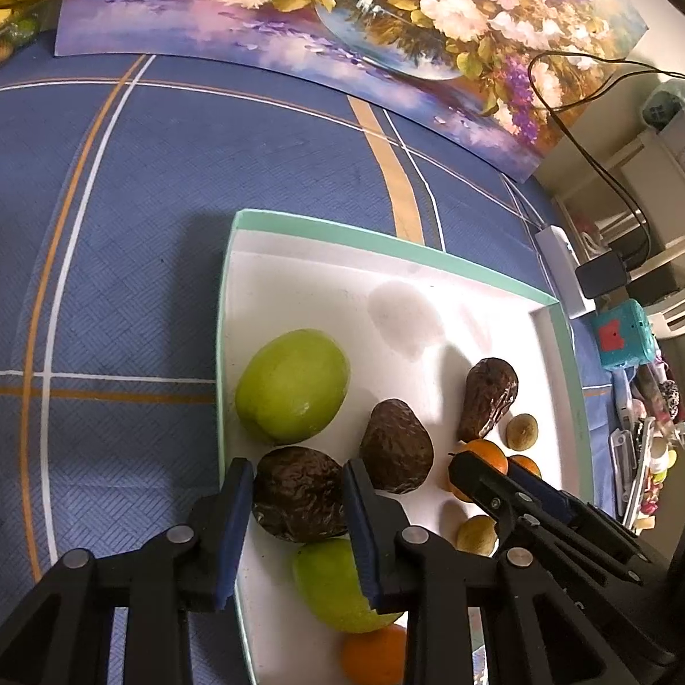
<question>What's the smooth oval green fruit at pixel (x=290, y=392)'s width? Tell me briefly.</question>
<answer>About 1.8 inches, judging by the image.</answer>
